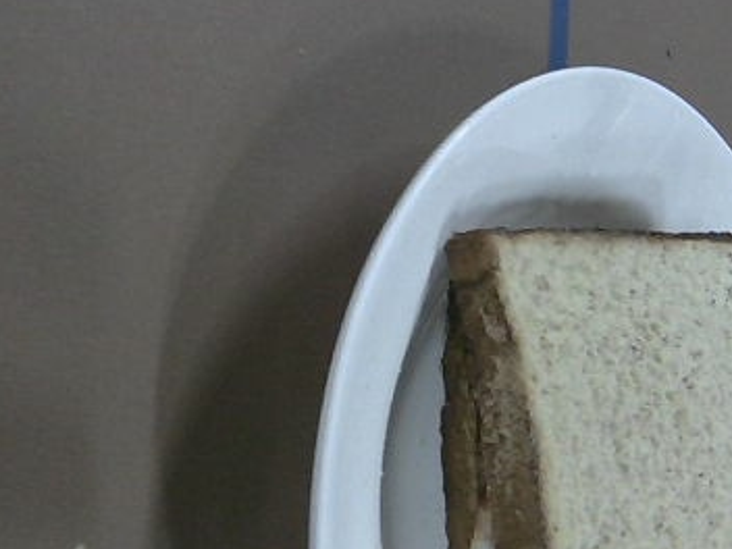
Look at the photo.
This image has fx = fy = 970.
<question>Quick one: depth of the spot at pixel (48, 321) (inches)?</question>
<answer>I'd say 7 inches.</answer>
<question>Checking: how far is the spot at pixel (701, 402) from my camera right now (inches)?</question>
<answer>The depth is 9 inches.</answer>
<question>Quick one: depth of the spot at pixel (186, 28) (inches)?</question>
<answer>The depth is 8 inches.</answer>
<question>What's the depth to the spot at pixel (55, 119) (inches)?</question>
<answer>That's 7 inches.</answer>
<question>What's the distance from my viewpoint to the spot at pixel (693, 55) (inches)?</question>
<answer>Roughly 14 inches from the viewpoint.</answer>
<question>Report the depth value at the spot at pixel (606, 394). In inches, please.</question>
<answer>9 inches, roughly.</answer>
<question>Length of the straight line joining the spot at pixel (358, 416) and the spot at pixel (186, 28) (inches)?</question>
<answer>Just about 4 inches.</answer>
